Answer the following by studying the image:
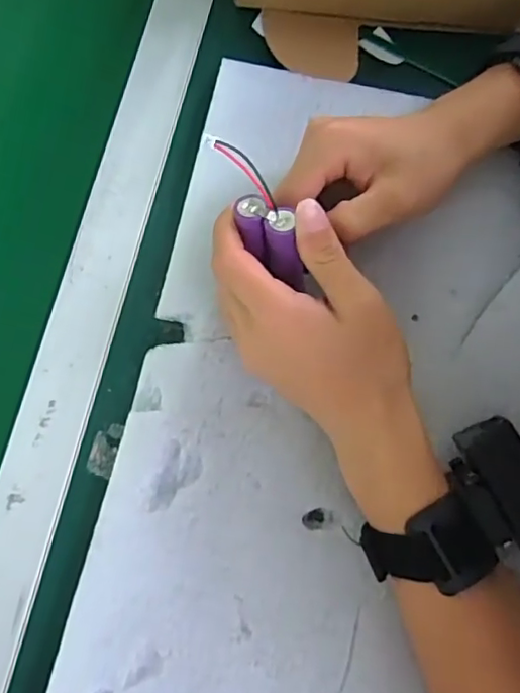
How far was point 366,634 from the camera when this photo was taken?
31.8 centimetres

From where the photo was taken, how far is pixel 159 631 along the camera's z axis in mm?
319

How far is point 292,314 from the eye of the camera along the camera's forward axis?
266 mm

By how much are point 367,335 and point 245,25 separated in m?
0.247

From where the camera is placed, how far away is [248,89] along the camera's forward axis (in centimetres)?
35.8

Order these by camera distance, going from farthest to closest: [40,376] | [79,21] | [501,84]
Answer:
[79,21], [40,376], [501,84]

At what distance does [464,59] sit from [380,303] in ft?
0.695

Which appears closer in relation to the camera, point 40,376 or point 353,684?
point 353,684

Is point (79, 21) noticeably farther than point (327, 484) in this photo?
Yes

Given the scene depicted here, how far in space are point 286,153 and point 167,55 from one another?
0.112 meters

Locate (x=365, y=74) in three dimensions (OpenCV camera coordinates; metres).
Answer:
(0.070, -0.183, 0.364)

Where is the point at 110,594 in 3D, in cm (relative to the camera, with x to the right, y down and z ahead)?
(-7.9, 12.7, 32.1)

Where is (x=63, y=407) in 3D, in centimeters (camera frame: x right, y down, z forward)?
(-11.6, 3.3, 34.6)

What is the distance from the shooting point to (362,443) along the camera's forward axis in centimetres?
29.1

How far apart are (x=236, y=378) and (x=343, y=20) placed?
0.840ft

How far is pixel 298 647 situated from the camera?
0.318 meters

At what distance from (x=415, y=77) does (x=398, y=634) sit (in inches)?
13.12

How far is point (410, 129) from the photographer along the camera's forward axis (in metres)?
0.295

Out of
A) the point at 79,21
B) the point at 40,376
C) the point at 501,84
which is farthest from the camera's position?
the point at 79,21

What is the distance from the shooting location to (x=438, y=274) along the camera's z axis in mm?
345

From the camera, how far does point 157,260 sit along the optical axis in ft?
1.158

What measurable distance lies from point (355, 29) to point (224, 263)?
0.727ft

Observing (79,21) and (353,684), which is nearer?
(353,684)
